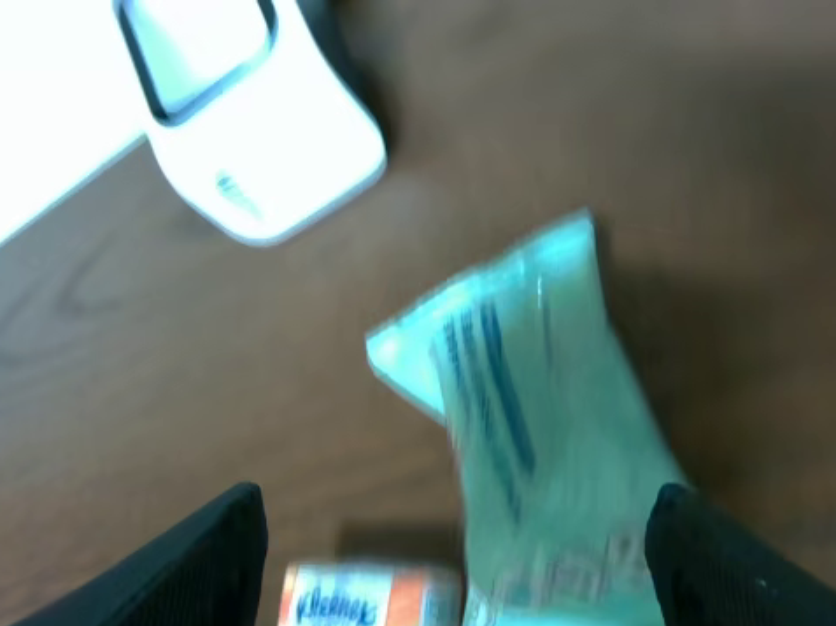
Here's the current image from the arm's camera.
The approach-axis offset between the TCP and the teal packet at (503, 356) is 7cm.
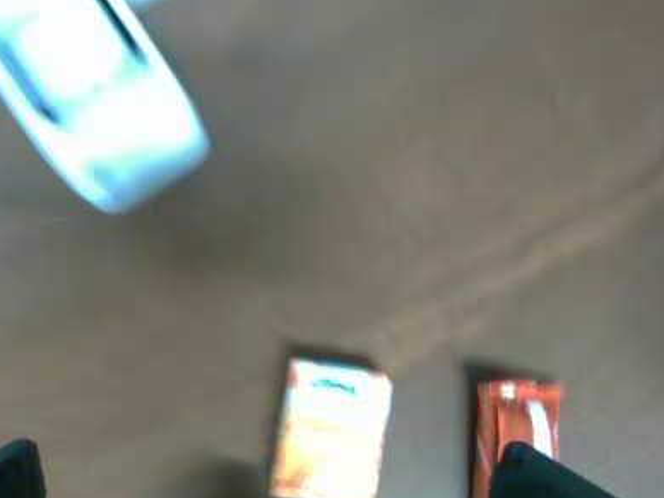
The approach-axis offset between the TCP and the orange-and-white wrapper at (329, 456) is 15cm.
